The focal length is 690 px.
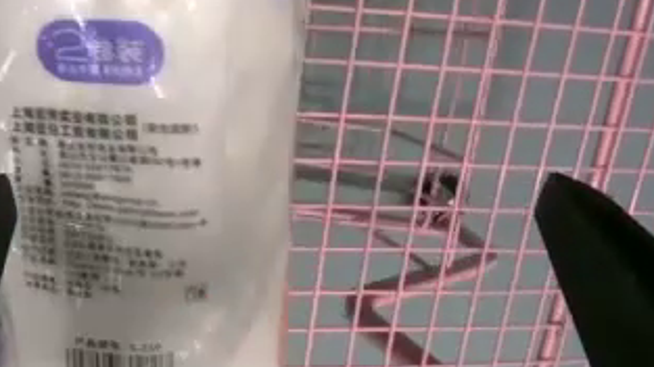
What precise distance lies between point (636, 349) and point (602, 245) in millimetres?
18

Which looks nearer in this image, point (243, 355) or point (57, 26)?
point (57, 26)

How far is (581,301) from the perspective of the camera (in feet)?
0.399

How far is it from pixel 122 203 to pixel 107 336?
3.3 centimetres

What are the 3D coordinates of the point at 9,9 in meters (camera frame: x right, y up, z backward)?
(-0.064, 0.036, -0.132)

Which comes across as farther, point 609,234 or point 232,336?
point 232,336

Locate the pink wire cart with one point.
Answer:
(535,117)

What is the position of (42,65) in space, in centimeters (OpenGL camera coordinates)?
(-5.9, 2.5, -13.5)

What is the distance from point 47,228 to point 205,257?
3.7 centimetres

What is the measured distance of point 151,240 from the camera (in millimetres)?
148

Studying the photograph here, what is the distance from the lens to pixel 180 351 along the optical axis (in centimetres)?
15.8

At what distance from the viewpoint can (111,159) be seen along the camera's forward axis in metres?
0.142

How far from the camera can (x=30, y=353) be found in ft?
0.509

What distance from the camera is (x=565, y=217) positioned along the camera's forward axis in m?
0.129

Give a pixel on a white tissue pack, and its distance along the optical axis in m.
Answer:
(149, 161), 0.143 m

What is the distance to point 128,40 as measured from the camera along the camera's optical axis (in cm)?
13.5

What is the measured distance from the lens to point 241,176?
154mm

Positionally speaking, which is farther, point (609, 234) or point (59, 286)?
point (59, 286)
